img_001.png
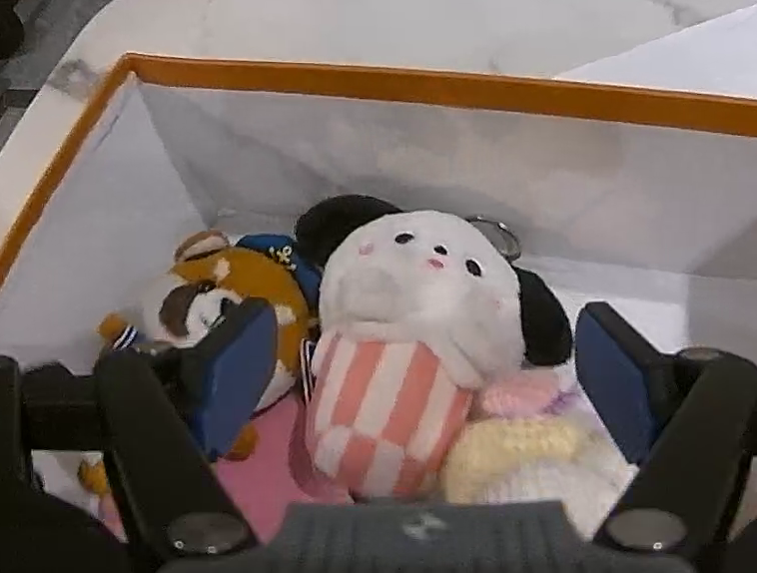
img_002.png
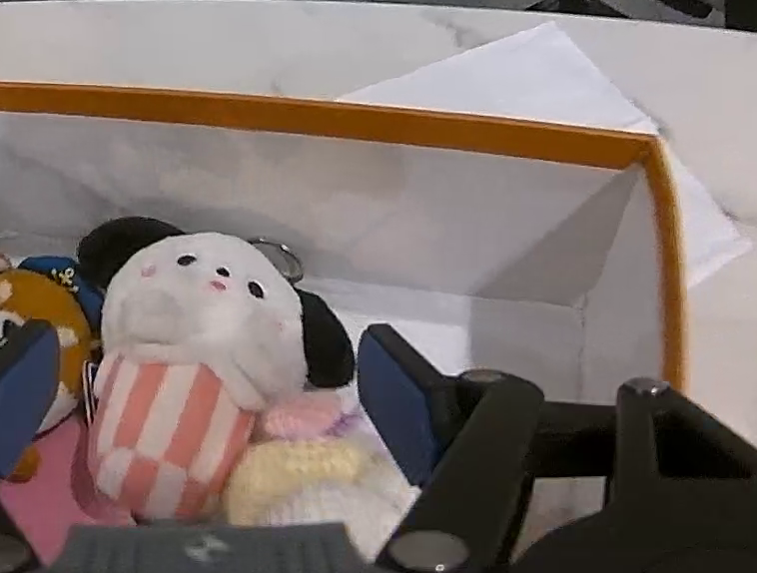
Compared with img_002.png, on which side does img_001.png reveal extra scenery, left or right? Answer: left
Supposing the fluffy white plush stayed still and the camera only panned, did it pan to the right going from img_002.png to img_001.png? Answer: no
